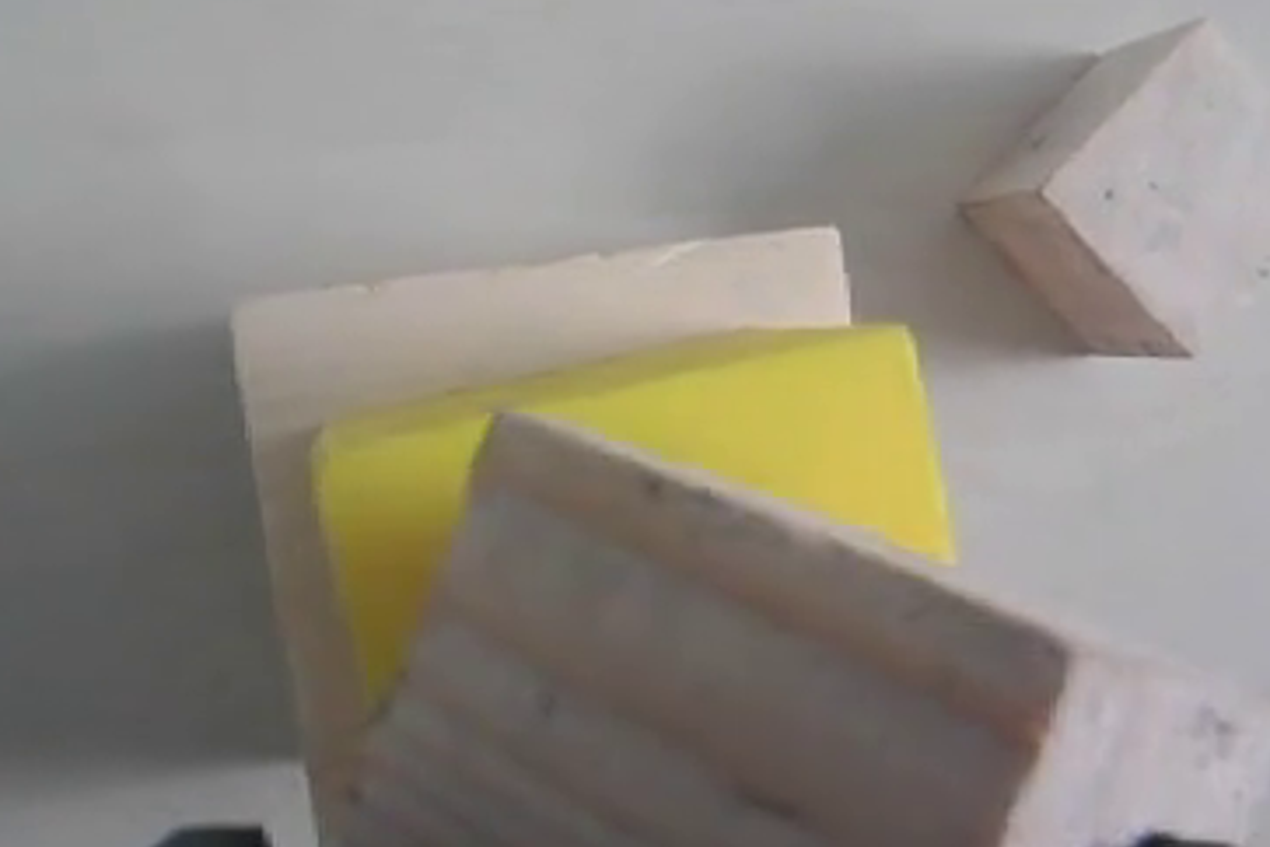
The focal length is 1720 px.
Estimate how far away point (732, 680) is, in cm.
10.4
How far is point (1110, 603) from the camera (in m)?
0.324
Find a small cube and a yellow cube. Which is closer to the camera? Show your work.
Small cube: pixel (1166, 187), depth ≈ 27.7 cm
Yellow cube: pixel (799, 414), depth ≈ 16.8 cm
Compare the depths: 16.8 < 27.7
Closer to the camera: yellow cube
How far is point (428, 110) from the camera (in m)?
0.293
